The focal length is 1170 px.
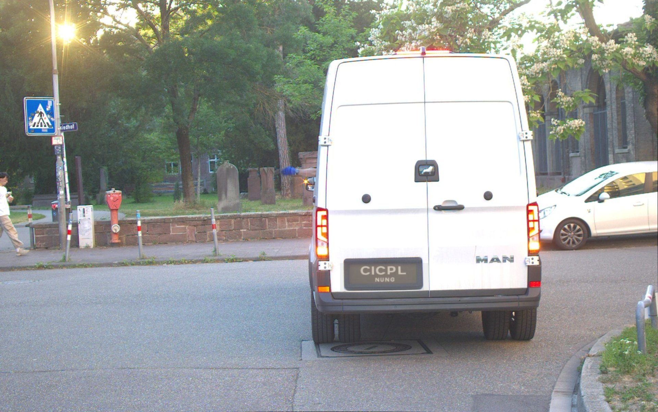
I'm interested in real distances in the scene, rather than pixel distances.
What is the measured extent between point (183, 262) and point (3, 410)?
14.7 metres

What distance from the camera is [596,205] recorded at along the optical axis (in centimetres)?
2206

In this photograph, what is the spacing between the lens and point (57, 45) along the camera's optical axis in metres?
41.6

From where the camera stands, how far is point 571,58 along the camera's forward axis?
22.1 metres

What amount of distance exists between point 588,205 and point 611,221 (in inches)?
21.0

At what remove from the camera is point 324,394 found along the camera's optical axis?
853 cm

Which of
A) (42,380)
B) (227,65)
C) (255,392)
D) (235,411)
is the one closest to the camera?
(235,411)

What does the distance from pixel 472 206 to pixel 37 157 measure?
2366 inches

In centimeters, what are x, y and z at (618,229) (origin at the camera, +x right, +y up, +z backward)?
(549, -52, -2211)

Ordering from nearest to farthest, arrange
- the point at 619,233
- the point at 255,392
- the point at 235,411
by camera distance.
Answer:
the point at 235,411, the point at 255,392, the point at 619,233

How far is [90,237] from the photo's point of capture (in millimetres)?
26178

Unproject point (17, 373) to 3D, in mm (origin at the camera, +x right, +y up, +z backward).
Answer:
(-2530, -1393, -9610)

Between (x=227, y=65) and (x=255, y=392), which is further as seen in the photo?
(x=227, y=65)

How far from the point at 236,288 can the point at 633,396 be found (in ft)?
31.0

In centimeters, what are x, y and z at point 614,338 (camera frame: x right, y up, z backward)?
(262, -123, -1068)

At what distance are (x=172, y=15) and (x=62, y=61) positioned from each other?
5840 mm

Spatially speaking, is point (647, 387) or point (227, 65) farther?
point (227, 65)

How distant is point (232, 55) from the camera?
40396mm

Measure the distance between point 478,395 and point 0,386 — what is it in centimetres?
364

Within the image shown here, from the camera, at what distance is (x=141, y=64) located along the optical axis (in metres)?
50.2

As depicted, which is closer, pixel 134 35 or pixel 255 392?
pixel 255 392

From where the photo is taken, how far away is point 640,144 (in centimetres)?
4112

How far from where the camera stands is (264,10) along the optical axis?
138 feet
